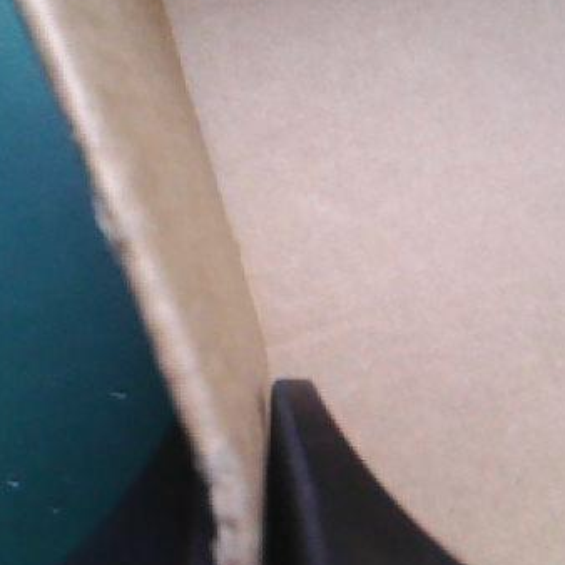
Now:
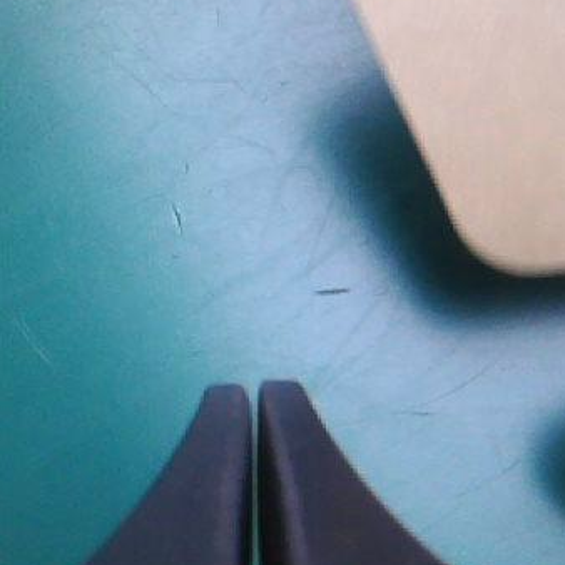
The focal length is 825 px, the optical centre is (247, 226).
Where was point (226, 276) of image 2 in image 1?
out of view
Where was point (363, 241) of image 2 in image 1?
out of view
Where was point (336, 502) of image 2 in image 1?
on the gripper
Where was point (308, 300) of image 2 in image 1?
out of view
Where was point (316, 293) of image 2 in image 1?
out of view
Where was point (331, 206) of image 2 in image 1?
out of view
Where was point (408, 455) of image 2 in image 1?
out of view
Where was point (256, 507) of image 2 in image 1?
on the gripper
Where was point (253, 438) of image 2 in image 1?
on the gripper
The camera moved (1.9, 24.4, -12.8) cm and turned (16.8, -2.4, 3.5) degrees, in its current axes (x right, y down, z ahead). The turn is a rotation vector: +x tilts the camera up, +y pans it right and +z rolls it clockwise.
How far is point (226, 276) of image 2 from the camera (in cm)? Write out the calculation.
Same point in image 1: out of view, so can't triangulate
Depth ≈ 23.4 cm
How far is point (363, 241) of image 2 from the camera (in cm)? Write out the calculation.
Same point in image 1: out of view, so can't triangulate
Depth ≈ 23.5 cm
